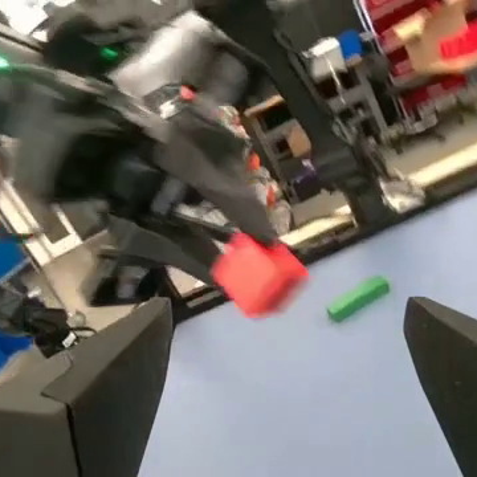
(1) If the green bar were nudged slightly to the left from the camera's view, would the green bar and the red cube near (261, 276) end up further apart or closer together?
[1] closer together [2] further apart
Solution: 1
(2) If a vertical crop line were drawn between the green bar and the red cube near (261, 276), which side, right or left, should you keep to retain the green bar?
[1] right [2] left
Solution: 1
